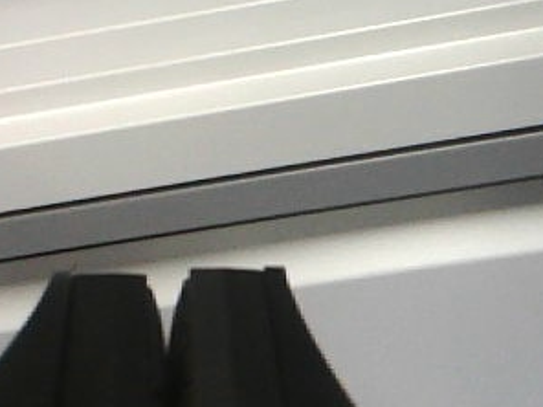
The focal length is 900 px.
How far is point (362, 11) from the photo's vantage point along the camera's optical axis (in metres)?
0.329

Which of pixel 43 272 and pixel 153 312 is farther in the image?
pixel 43 272

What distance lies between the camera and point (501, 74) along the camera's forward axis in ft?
0.941

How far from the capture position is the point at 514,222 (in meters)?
0.317

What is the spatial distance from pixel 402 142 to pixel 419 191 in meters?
0.020

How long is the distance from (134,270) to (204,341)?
213 mm

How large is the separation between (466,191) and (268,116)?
7.5cm

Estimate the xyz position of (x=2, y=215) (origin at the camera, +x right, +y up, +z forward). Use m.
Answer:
(-0.090, -0.004, 0.299)

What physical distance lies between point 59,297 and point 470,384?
0.252m

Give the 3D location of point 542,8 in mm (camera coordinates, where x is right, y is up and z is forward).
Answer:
(88, 64, 303)

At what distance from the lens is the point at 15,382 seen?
0.089 m

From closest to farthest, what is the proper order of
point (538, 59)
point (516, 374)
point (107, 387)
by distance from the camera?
point (107, 387)
point (538, 59)
point (516, 374)

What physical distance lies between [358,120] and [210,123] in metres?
0.047

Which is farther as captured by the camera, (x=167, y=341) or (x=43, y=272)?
(x=43, y=272)

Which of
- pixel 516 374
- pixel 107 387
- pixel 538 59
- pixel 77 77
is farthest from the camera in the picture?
pixel 516 374

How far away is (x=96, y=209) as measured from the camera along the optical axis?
297 millimetres

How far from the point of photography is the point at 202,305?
107mm

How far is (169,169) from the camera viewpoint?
29.2cm

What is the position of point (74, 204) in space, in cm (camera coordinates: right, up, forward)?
(-6.5, -0.1, 29.8)

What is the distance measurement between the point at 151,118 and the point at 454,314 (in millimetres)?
123

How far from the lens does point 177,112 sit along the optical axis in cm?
28.8

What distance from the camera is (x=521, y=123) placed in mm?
295

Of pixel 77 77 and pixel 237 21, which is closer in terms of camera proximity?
pixel 77 77
